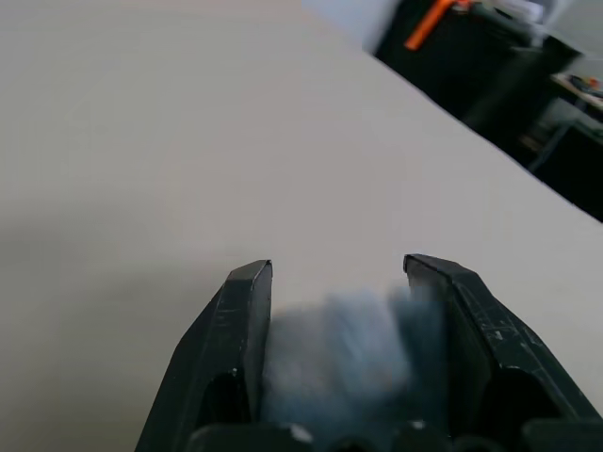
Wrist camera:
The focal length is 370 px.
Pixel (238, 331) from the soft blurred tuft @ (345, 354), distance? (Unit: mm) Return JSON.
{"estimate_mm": 23}
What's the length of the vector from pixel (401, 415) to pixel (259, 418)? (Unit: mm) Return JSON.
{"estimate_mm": 27}
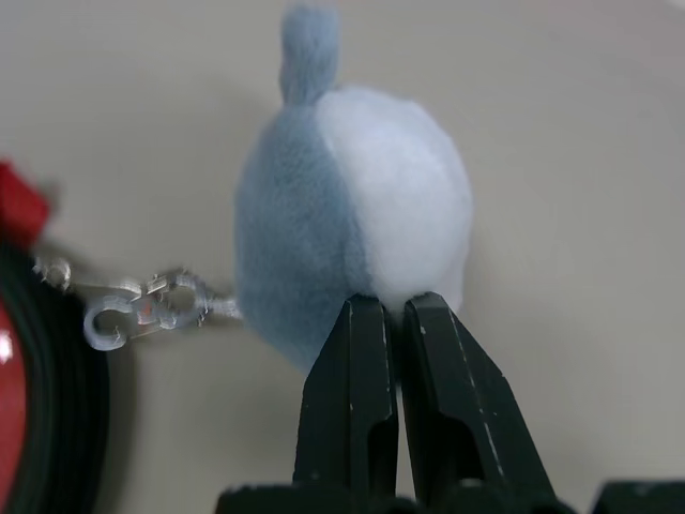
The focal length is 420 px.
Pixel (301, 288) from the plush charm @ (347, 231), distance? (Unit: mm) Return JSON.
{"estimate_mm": 19}
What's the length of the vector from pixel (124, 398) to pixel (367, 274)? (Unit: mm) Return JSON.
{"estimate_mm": 95}
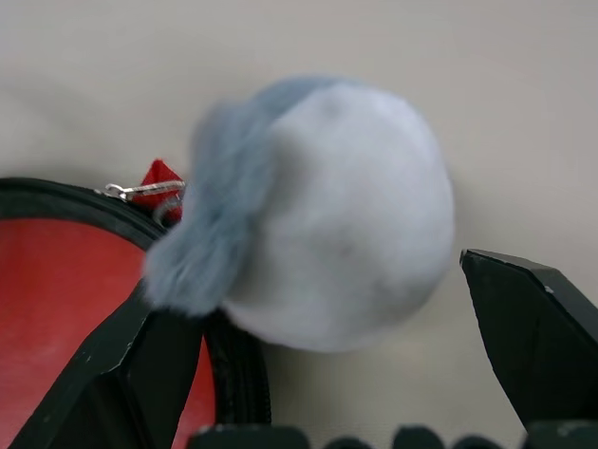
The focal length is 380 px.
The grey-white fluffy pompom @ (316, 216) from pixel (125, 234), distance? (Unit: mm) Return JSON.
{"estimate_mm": 89}
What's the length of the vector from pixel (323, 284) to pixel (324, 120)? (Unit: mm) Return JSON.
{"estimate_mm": 37}
